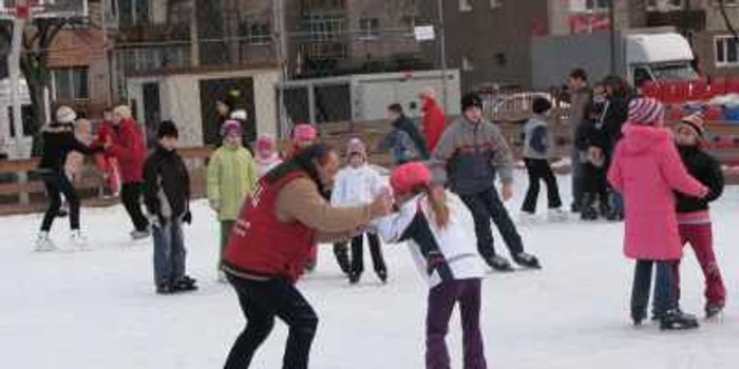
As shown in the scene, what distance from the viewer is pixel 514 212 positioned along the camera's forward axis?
17.3 meters

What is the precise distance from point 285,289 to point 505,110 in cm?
2387

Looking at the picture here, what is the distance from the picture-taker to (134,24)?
49.6m

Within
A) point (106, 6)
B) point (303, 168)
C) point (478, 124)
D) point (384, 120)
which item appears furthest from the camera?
point (106, 6)

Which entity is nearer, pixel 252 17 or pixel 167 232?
pixel 167 232

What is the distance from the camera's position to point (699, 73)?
42406 mm

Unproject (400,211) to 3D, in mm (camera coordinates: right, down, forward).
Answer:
(142, 123, 6660)

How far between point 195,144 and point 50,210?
38.3 feet

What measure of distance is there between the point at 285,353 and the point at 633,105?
115 inches

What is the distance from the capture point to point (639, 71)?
35562 mm

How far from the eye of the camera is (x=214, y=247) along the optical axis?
15297 millimetres

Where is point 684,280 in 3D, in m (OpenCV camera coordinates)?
(2.27, 0.70, 10.53)

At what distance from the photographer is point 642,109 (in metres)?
8.46

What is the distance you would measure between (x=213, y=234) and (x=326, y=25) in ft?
135

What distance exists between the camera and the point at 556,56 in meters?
38.2

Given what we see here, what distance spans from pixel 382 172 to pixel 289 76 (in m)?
24.1

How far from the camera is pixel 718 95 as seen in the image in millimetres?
25094

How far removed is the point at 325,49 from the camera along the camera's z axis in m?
53.8

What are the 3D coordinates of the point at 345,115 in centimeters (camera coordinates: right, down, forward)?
(-52, -151, 3189)

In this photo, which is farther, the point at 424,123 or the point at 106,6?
the point at 106,6

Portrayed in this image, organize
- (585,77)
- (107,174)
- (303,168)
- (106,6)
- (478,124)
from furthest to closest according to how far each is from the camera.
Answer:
(106,6), (107,174), (585,77), (478,124), (303,168)

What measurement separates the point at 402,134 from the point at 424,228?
796cm

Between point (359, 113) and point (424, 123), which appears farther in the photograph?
point (359, 113)
